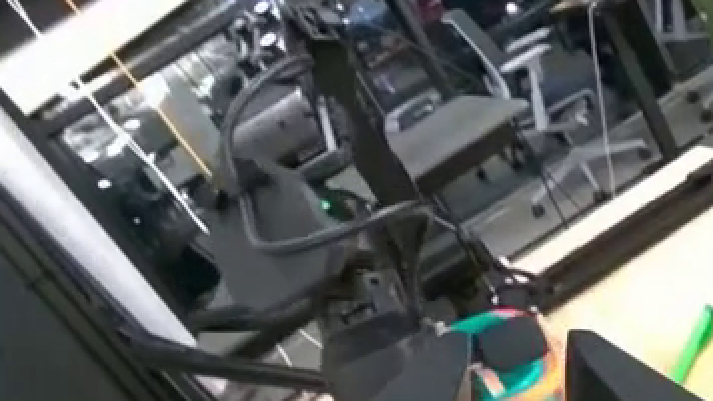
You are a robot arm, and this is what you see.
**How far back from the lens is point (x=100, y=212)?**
3.76 m

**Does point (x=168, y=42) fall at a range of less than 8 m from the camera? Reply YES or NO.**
YES

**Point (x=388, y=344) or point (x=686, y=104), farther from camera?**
point (x=686, y=104)

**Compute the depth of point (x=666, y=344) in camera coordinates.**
0.57 m

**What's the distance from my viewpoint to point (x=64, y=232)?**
3.54 m

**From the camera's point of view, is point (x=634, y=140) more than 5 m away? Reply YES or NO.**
NO

